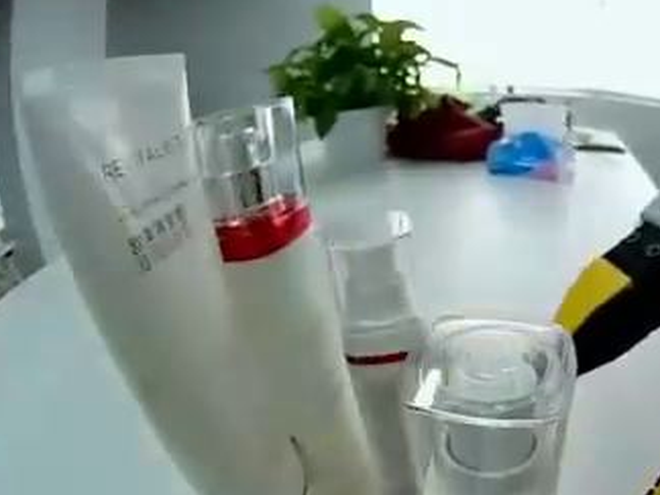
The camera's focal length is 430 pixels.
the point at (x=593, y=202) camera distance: 519 millimetres
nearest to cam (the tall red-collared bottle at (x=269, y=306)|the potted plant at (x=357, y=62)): the tall red-collared bottle
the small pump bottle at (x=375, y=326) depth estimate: 130 millimetres
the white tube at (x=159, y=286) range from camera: 102 millimetres
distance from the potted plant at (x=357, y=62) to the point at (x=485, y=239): 572 millimetres
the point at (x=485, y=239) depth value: 432 millimetres
